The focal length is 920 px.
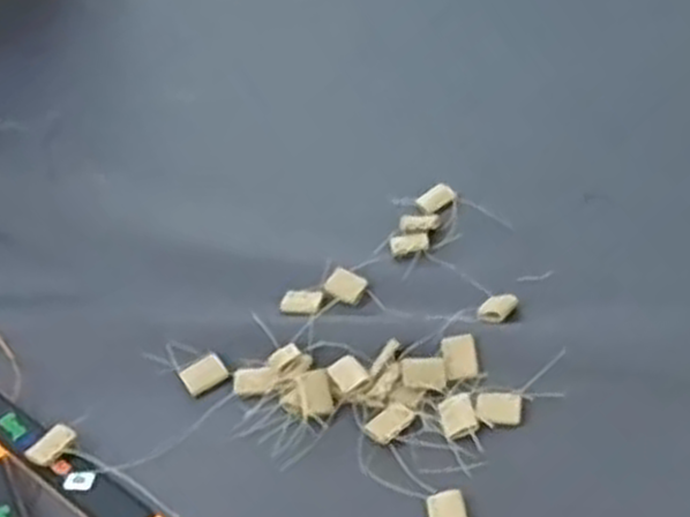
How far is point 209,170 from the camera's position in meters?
0.572

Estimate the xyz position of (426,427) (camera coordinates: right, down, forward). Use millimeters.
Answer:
(36, 74, 396)

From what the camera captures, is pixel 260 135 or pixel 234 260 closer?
pixel 234 260

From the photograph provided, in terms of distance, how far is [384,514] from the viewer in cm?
36.3

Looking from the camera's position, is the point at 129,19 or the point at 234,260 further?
the point at 129,19

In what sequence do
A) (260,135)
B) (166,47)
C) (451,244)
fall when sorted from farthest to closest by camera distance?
(166,47) → (260,135) → (451,244)

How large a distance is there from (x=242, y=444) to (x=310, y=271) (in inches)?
4.19

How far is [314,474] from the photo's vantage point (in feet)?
1.271

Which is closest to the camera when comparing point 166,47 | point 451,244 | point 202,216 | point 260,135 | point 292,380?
point 292,380

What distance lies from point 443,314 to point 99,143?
27.5 cm

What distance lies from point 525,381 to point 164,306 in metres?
0.191

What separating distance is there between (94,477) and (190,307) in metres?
0.100

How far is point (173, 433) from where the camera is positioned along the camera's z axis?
0.424 meters

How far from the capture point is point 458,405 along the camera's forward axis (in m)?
0.395

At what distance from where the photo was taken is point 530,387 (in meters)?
0.398

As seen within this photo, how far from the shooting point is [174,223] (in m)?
0.534

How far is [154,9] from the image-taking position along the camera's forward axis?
74.8cm

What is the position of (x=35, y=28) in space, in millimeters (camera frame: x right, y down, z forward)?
(-225, -168, 741)

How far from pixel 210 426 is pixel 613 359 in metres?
0.183

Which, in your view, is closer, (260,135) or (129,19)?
(260,135)

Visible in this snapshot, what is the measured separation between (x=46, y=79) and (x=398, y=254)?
0.324 meters

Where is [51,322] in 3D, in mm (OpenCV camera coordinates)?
(-147, 34, 494)

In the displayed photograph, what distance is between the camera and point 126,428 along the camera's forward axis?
430 mm
